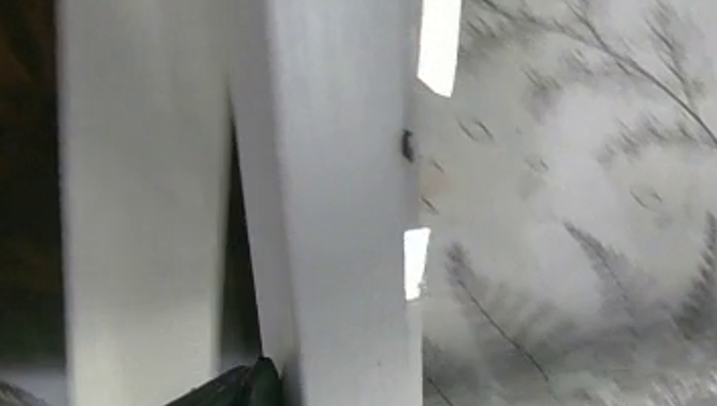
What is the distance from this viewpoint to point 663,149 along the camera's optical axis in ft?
0.65

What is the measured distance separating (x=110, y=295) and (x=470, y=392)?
8.8cm

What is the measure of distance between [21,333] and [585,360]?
5.05 inches

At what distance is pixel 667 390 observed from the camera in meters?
0.23

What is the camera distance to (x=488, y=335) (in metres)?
0.21

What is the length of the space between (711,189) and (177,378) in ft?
0.43

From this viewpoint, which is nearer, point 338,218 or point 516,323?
point 338,218

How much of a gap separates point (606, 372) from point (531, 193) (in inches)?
2.48

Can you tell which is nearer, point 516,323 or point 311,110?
point 311,110

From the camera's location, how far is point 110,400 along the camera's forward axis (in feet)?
0.58

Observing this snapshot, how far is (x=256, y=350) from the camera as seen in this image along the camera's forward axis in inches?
7.20

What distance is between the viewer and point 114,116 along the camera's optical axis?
0.506 ft

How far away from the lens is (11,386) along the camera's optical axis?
0.17 metres

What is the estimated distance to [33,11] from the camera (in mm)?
148

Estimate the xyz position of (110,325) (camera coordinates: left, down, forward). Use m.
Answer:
(0.043, 0.023, 0.170)

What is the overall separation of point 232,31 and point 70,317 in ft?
0.20

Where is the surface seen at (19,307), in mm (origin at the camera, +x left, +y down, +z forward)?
(57, 19, 167)

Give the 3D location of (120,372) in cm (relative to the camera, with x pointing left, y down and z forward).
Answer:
(4.3, 3.2, 17.5)

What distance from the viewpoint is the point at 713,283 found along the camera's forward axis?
222 millimetres

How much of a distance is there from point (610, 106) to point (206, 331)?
9.7cm
